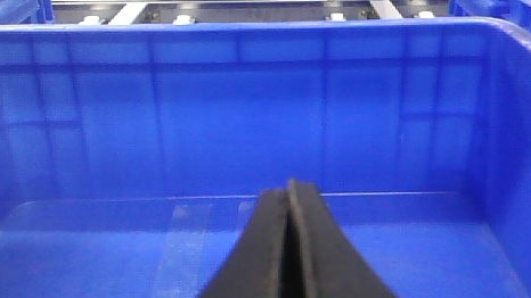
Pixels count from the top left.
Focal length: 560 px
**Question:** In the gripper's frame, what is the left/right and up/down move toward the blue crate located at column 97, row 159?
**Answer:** Left 16.0 cm / down 16.6 cm

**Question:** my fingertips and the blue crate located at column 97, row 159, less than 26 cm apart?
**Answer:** No

